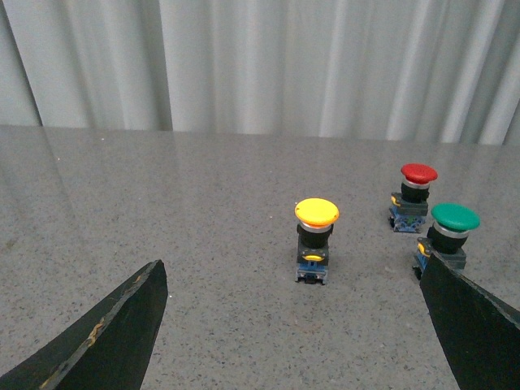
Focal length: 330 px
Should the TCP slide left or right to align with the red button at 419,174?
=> Right
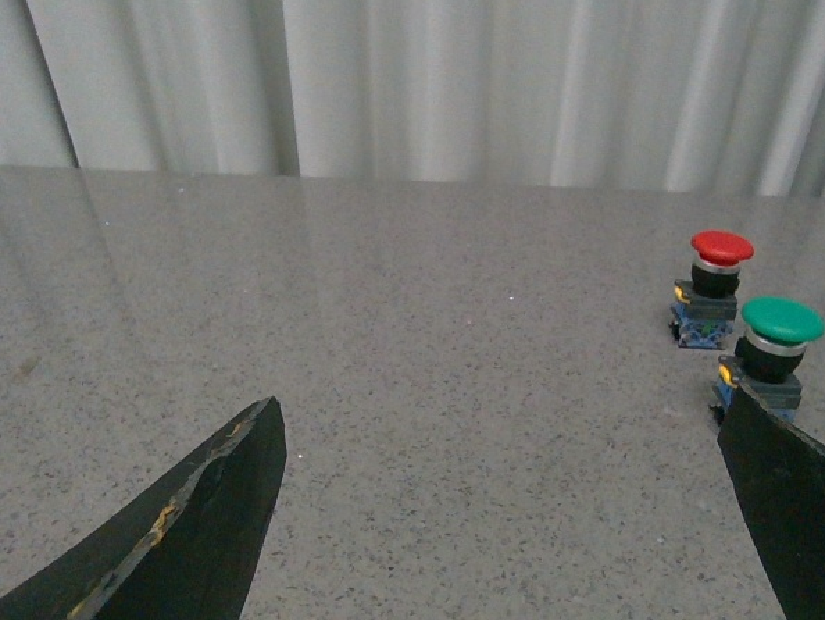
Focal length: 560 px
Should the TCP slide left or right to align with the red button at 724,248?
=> Right
